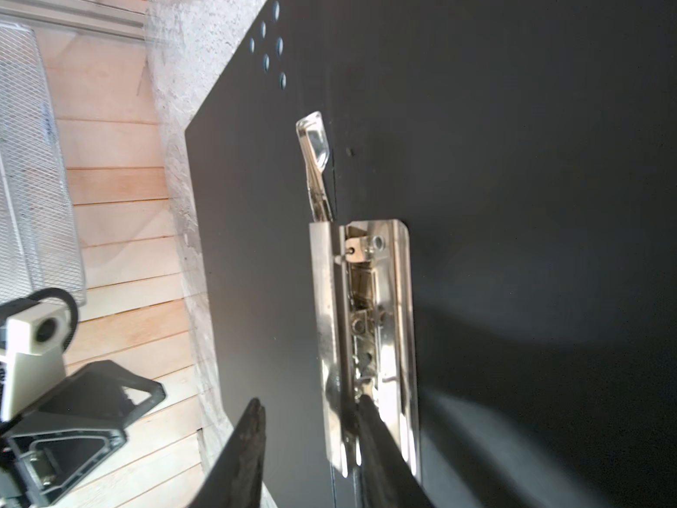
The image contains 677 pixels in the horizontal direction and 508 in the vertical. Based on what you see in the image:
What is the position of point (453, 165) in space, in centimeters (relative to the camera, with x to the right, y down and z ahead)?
(3.0, -2.2, 8.2)

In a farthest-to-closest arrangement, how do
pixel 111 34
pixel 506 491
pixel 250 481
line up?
1. pixel 111 34
2. pixel 506 491
3. pixel 250 481

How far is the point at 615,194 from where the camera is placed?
0.199ft

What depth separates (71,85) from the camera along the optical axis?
0.410 metres

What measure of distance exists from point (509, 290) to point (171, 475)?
76.1 centimetres

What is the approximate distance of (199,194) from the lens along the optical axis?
0.287 metres

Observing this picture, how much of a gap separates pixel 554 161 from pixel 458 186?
20mm

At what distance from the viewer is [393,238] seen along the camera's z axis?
0.097 meters

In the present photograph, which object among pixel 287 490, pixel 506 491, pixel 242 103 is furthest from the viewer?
pixel 287 490

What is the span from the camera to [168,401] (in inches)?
21.98

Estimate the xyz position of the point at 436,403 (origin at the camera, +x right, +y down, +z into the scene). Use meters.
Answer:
(0.030, 0.045, 0.099)

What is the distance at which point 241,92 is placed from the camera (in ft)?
0.575

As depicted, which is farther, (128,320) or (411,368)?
(128,320)

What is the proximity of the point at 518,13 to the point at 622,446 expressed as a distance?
86mm

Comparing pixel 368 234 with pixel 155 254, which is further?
pixel 155 254

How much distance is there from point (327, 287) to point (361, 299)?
0.015 m

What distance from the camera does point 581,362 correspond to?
0.069 m

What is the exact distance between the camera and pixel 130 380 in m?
0.251

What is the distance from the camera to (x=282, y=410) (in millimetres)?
203

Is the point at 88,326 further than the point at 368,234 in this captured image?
Yes

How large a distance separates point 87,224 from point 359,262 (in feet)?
1.809

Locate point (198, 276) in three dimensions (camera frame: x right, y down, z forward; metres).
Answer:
(-0.184, 0.028, 0.362)

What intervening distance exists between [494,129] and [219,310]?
290 mm
